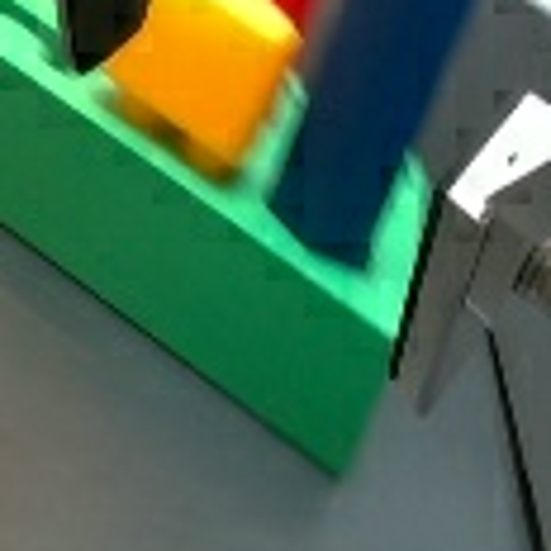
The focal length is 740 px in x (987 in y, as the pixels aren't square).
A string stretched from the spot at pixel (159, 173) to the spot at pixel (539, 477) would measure 0.205 m.
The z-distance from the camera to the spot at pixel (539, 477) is 0.350 m.
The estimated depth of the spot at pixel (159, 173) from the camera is 0.279 m.
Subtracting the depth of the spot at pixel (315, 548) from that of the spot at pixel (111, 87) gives 0.056 m.
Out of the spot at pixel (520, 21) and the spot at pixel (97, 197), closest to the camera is the spot at pixel (97, 197).
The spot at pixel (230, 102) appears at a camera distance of 0.279 m.
